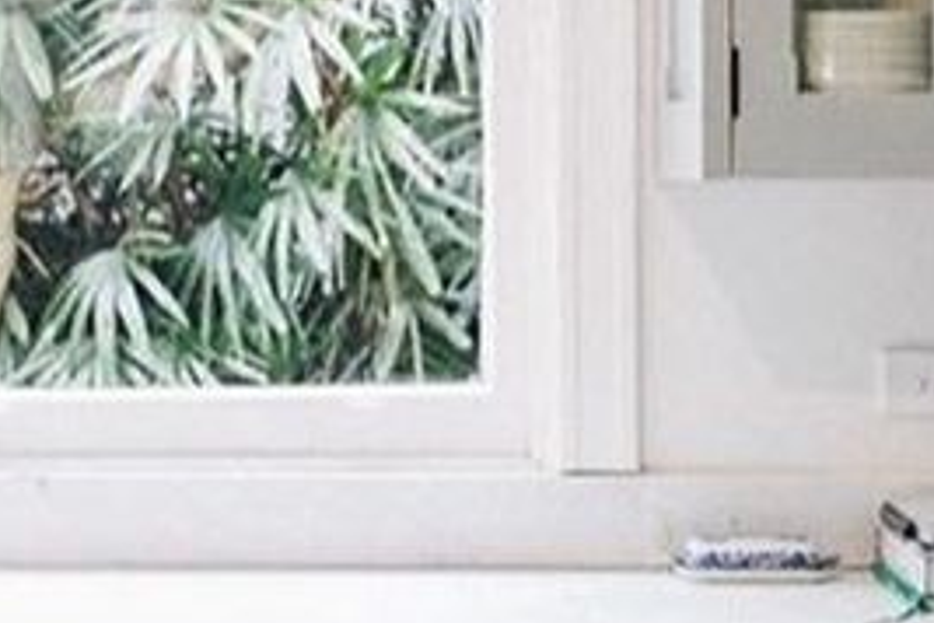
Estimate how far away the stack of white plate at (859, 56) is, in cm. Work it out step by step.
Edges: (802, 51), (931, 51)
Actual size ≈ 13.1 cm
Size in pixels = 931 − 802 = 129 px
Focal length ≈ 3370 px
Depth = focal length × actual size ÷ size in pixels = 3370 × 13.1 ÷ 129 = 342.2 cm
